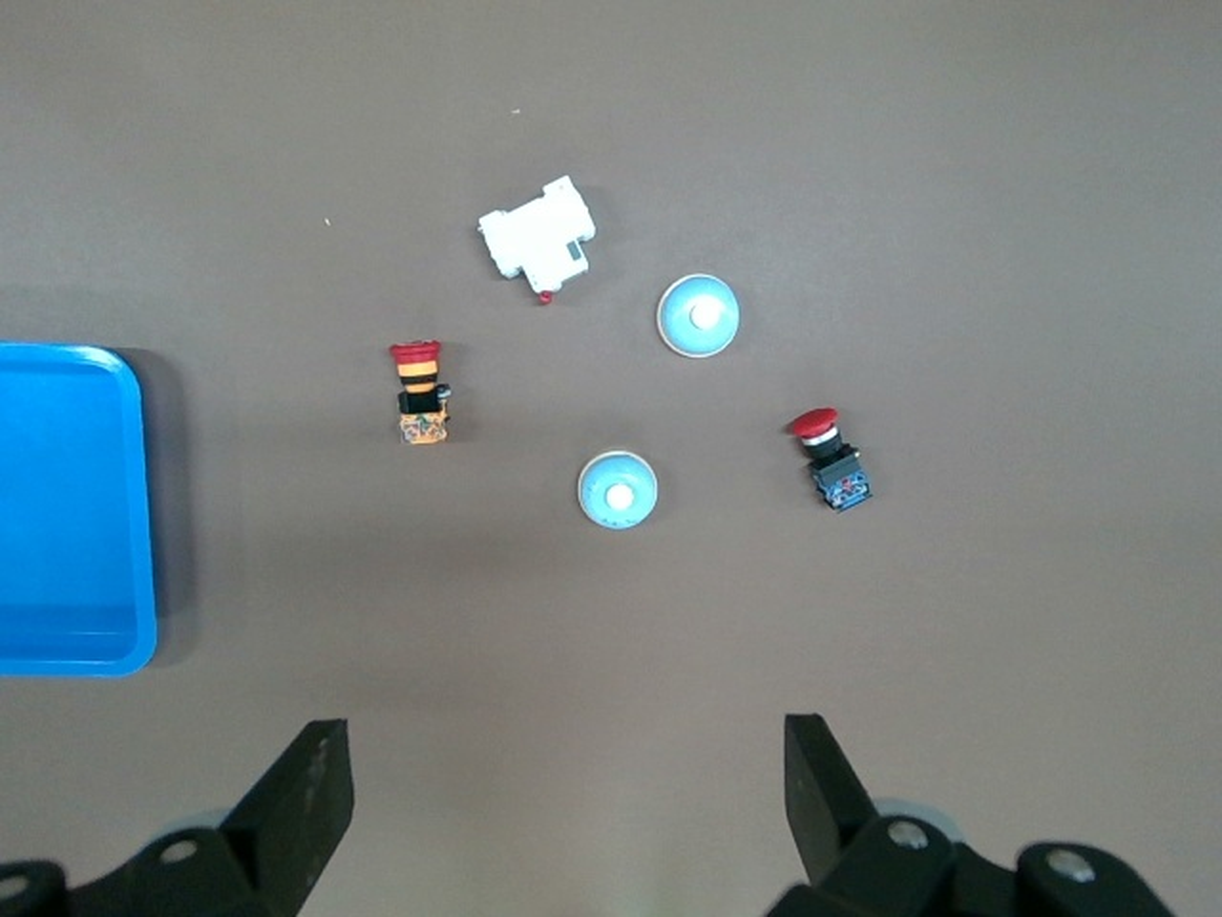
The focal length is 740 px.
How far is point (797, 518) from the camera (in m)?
0.614
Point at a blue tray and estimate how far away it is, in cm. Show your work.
Location: (79, 612)
Endpoints: (78, 346), (78, 675)
Size in the image = 675 - 346 = 329 px
Physical size ~ 26.1 cm
Distance = focal length * physical size / size in the image = 740 * 26.1 / 329 = 58.7 cm
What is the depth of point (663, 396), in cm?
59.5
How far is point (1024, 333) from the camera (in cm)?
59.3
